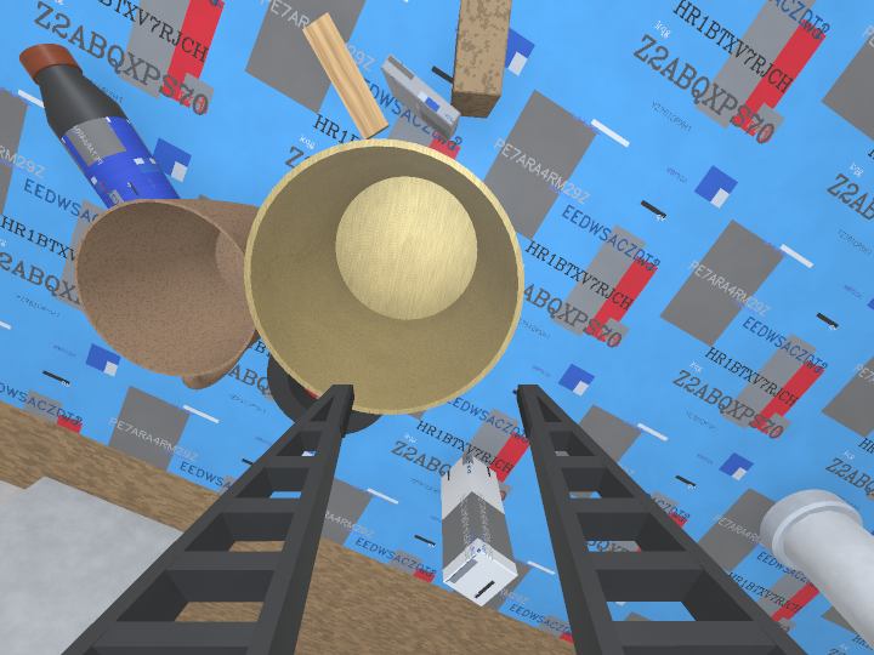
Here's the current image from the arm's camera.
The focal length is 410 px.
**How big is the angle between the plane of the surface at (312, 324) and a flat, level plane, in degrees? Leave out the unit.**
89

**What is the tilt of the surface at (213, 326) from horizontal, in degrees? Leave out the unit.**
87

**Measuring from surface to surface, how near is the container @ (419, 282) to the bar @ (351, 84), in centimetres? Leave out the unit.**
3

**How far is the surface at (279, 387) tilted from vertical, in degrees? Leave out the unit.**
90

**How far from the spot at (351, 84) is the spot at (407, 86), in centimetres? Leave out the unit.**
8

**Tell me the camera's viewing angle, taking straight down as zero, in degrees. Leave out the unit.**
18

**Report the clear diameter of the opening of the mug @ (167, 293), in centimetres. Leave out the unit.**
10

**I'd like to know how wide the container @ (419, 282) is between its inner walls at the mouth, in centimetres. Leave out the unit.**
13

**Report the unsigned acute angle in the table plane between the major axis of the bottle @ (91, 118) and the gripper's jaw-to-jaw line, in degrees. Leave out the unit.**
63

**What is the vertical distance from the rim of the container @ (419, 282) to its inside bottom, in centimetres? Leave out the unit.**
15

